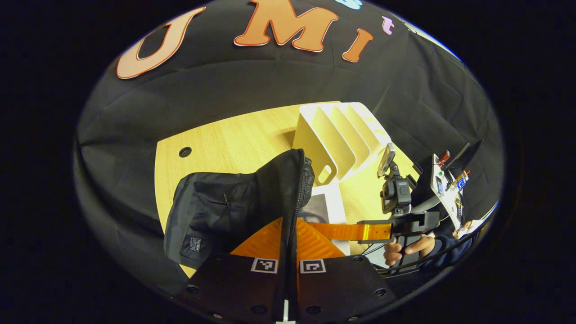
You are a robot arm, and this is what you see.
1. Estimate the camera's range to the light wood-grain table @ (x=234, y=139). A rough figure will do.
around 51 centimetres
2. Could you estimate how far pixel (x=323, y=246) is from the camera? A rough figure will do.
around 9 centimetres
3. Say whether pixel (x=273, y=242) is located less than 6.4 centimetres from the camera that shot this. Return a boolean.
false
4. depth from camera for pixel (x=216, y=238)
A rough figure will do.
around 24 centimetres
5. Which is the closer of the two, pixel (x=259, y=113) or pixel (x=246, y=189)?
pixel (x=246, y=189)
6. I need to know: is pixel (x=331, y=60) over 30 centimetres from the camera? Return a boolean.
true
